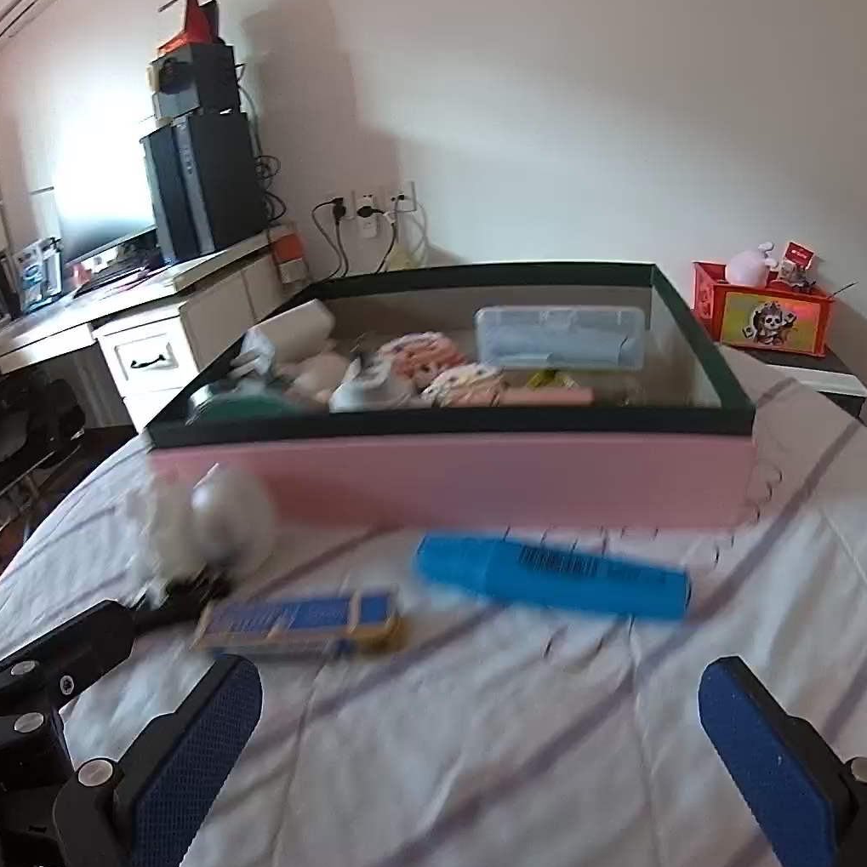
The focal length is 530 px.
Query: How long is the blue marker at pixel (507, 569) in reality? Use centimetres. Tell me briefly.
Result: The actual length of the blue marker at pixel (507, 569) is close to 10.3 cm.
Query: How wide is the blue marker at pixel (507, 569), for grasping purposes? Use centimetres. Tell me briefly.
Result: The width across the blue marker at pixel (507, 569) works out to 2.1 cm.
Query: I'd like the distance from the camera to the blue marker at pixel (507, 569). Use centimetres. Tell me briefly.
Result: From the lens, the blue marker at pixel (507, 569) is about 18.7 cm away.
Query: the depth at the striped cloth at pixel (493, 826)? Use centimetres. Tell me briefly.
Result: The camera sees the striped cloth at pixel (493, 826) at a depth of 12.7 cm.
